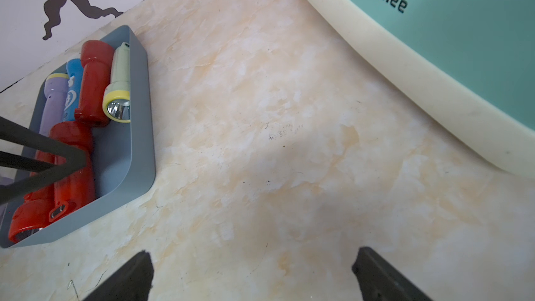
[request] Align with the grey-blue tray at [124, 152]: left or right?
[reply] I'm going with left.
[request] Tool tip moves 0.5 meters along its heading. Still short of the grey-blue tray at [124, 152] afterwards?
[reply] No
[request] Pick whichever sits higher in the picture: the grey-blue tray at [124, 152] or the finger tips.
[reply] In the picture, the grey-blue tray at [124, 152] appears higher than the finger tips.
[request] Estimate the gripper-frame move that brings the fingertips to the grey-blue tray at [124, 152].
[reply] The gripper should go 0.177 meters left, 0.047 meters down and 0.184 meters forward.
